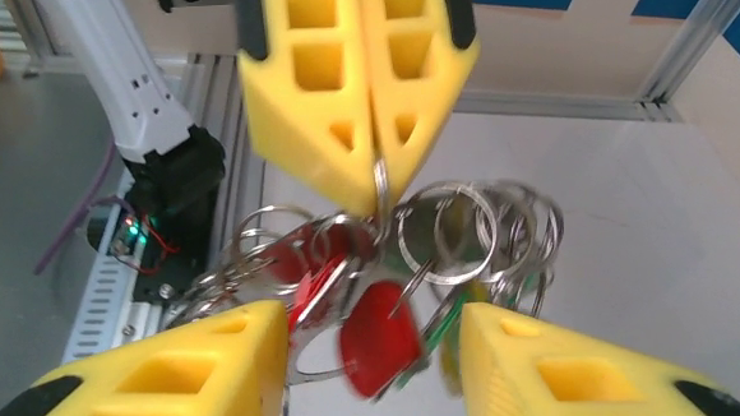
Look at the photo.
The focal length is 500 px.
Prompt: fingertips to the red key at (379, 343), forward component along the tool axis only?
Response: 15 mm

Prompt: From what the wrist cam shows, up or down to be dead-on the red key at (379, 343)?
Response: down

